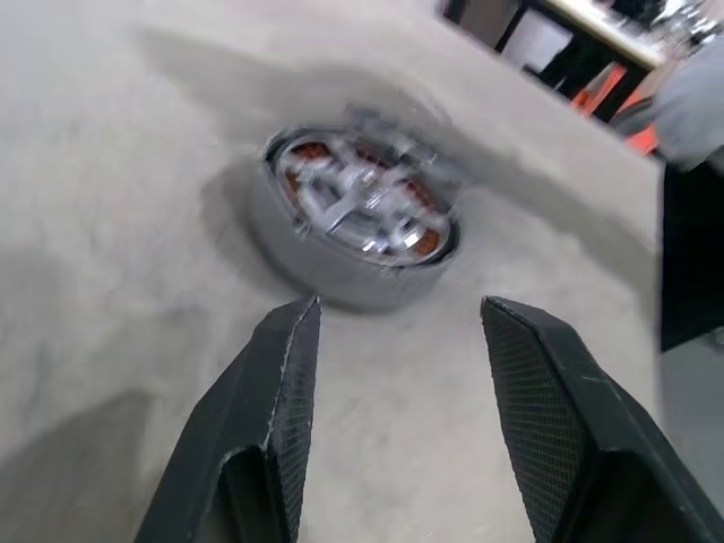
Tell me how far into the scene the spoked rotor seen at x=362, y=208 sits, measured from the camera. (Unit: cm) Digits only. 19.6
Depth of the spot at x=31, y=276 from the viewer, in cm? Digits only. 15.1
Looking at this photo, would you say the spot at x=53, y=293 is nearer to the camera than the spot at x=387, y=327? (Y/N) Y
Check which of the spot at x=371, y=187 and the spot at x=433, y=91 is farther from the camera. spot at x=433, y=91
